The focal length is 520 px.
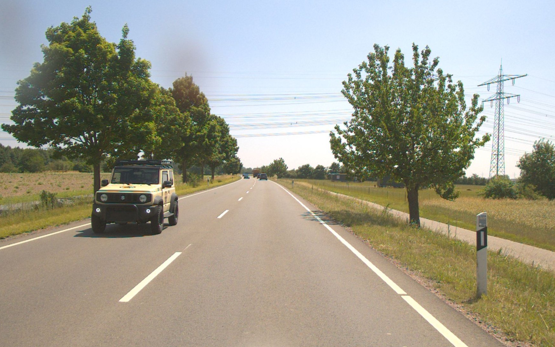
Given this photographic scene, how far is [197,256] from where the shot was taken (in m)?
9.49

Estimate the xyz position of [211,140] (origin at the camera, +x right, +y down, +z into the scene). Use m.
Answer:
(-7.31, -3.48, 56.70)

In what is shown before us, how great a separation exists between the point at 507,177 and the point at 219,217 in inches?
1659

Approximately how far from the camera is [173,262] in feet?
29.3

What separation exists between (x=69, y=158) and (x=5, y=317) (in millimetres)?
25272

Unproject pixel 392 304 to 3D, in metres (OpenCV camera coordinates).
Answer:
(1.39, 1.50, 6.22)

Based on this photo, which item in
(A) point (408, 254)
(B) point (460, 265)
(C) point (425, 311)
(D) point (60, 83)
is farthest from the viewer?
(D) point (60, 83)

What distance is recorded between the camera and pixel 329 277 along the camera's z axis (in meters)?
7.79

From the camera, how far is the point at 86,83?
2588 centimetres

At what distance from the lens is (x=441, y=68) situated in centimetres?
1832

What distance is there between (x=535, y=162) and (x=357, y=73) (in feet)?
118

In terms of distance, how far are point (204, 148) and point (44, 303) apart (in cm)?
5103

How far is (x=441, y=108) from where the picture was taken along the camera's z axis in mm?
19720

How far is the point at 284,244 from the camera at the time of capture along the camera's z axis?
37.1 feet

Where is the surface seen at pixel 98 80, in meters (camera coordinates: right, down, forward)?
(-9.21, -4.55, 26.51)

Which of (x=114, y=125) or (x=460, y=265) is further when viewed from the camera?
(x=114, y=125)

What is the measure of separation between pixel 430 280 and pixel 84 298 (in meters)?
4.82

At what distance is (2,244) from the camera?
10695mm

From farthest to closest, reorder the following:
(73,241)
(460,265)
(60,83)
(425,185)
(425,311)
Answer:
1. (60,83)
2. (425,185)
3. (73,241)
4. (460,265)
5. (425,311)

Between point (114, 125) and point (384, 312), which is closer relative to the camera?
point (384, 312)

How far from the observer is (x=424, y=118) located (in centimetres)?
1931

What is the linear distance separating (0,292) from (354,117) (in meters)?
16.3
